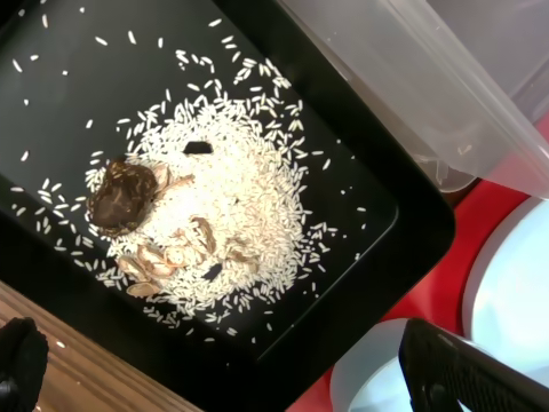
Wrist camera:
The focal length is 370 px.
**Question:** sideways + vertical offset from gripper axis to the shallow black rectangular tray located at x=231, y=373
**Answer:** 0.2 inches to the right, then 5.8 inches down

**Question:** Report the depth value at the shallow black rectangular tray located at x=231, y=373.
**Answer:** about 10.2 inches

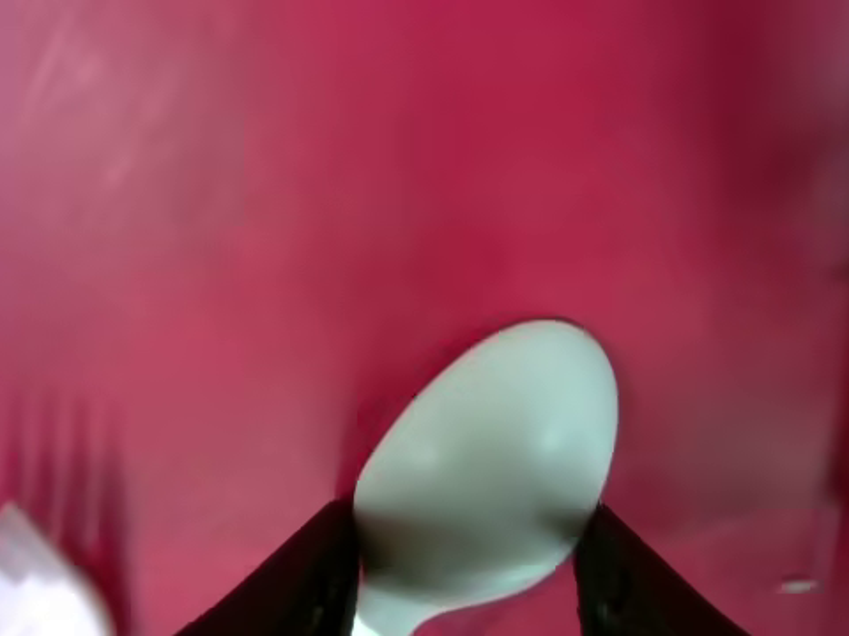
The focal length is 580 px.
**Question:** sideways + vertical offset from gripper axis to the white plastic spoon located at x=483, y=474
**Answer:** 0.1 inches to the right, then 0.6 inches up

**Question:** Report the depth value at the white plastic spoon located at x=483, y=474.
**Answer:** about 3.3 inches

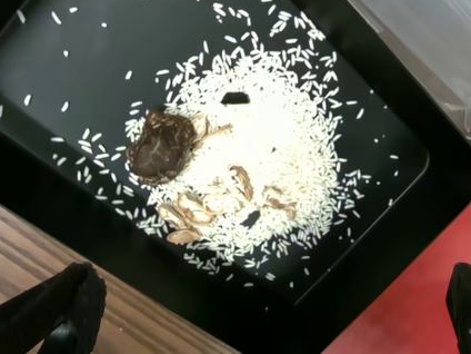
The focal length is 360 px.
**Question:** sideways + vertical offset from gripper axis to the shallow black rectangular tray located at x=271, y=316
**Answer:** 0.1 inches to the left, then 5.8 inches down

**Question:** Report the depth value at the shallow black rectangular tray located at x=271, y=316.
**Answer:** about 10.3 inches

